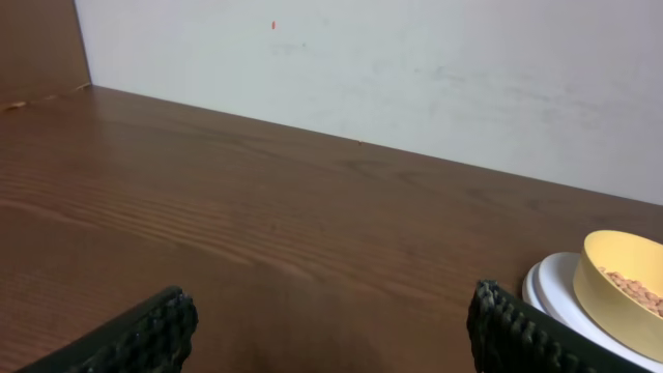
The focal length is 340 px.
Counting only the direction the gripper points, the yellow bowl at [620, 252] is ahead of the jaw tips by 19.3 cm.
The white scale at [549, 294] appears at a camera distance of 30.6 cm.
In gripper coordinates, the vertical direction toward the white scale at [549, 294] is down.
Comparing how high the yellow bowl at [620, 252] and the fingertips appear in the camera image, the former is higher.
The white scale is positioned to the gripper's right.
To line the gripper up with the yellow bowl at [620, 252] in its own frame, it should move 27.8 cm to the right and 12.6 cm down.
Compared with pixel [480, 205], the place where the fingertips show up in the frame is lower.
